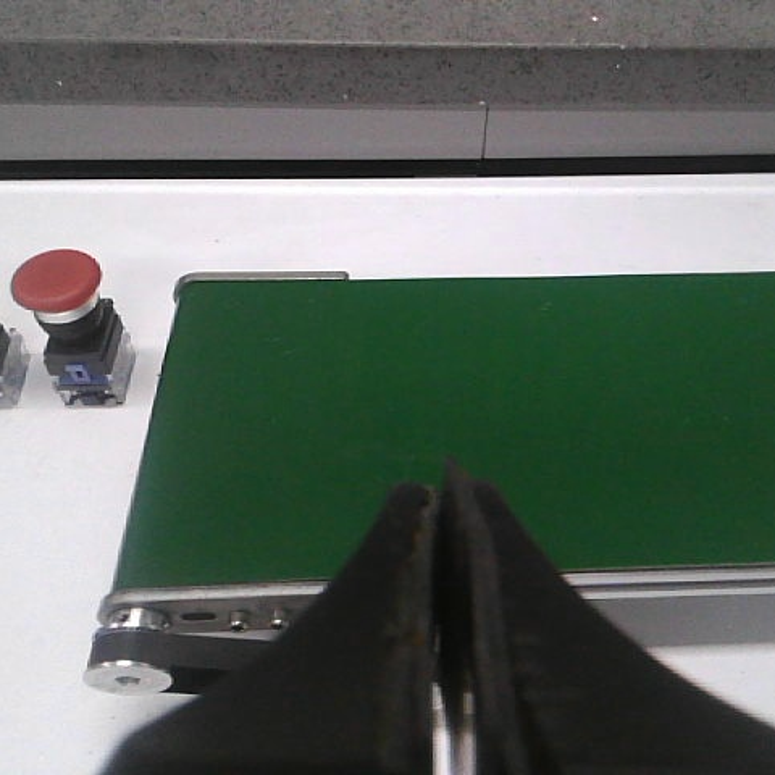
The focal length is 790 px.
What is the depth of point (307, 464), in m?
0.306
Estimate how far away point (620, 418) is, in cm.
32.5
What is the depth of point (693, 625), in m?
0.337
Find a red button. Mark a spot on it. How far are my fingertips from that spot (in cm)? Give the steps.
Where the fingertips would meet: pixel (436, 581), depth ≈ 11.6 cm
Red button: pixel (55, 281), depth ≈ 35.4 cm
Ahead = object depth - fingertip depth = 35.4 - 11.6 = 23.8 cm
Right of the fingertips ≈ -16.9 cm
Down from the fingertips ≈ -6.5 cm
Distance = sqrt(ahead^2 + right^2 + down^2) = sqrt(23.8^2 + (-16.9)^2 + (-6.5)^2) = 29.9 cm
